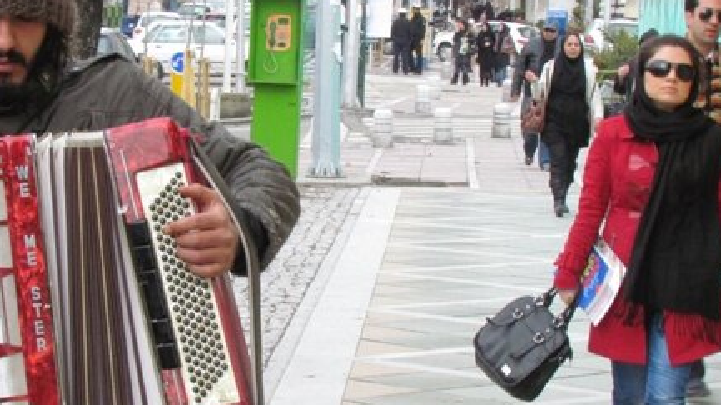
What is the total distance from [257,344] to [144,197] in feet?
1.28

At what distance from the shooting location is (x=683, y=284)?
593cm

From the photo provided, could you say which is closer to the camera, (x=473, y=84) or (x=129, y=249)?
(x=129, y=249)

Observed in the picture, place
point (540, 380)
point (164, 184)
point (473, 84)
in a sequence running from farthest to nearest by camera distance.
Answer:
point (473, 84) > point (540, 380) > point (164, 184)

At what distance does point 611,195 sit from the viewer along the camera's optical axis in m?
6.17

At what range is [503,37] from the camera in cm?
4597

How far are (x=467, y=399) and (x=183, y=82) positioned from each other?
18.0 m

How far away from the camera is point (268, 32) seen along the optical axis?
54.9 feet

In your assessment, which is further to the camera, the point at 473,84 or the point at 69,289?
the point at 473,84

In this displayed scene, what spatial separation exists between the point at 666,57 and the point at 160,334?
3.38 m

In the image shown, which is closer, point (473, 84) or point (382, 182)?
point (382, 182)

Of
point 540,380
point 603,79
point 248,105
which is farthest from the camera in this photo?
point 248,105

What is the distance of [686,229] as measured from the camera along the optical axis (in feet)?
19.8

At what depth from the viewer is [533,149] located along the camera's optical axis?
67.4 ft

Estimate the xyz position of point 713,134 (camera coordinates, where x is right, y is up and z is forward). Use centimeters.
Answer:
(116, 22, 608)

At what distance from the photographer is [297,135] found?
1717 cm

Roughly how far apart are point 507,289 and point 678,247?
5543mm

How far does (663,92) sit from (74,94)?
3119 mm

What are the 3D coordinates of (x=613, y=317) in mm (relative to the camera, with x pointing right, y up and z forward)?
(823, -374, 5991)

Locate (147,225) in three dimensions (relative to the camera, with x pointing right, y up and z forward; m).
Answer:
(-0.35, -0.04, 2.99)

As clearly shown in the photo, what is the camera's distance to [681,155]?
6.01m

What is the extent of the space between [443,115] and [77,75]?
21428 mm

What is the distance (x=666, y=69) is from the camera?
6.03m
